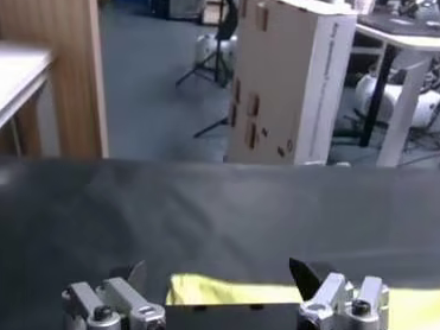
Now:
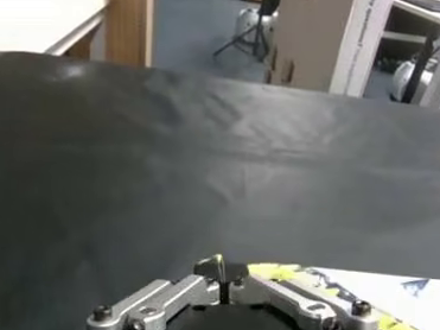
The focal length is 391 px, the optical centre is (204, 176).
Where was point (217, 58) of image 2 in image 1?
[180, 87]
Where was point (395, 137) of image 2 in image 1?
[398, 224]
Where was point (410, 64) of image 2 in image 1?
[371, 78]
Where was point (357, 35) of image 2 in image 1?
[322, 67]
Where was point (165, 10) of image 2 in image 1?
[122, 42]
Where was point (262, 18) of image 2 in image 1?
[221, 43]
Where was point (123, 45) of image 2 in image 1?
[74, 102]
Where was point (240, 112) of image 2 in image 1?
[209, 215]
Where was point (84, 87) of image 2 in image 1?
[10, 204]
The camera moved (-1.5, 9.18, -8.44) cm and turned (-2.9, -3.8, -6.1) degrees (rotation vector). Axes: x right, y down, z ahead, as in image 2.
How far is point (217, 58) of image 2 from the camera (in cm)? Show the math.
Same point in image 1: (180, 87)
Lens distortion: small
With the camera's turn undone = (180, 87) rotated by (2.9, 3.8, 6.1) degrees = (217, 65)
Shift in y = 65 - 58 = 7 px, too small to triangulate
Estimated depth: about 322.7 cm
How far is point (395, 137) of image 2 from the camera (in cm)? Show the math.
Same point in image 1: (398, 224)
Lens distortion: small
With the camera's turn undone = (398, 224) rotated by (2.9, 3.8, 6.1) degrees = (425, 228)
Shift in y = 228 - 137 = 91 px
Pixels from centre = 228 - 176 = 52 px
Depth = (focal length * move down - pixels from centre * move ahead) / shift = (391 * 9.18 - 52 * (-8.44)) / 91 = (3589.38 - (-438.88)) / 91 = 4028.26 / 91 = 44.3 cm
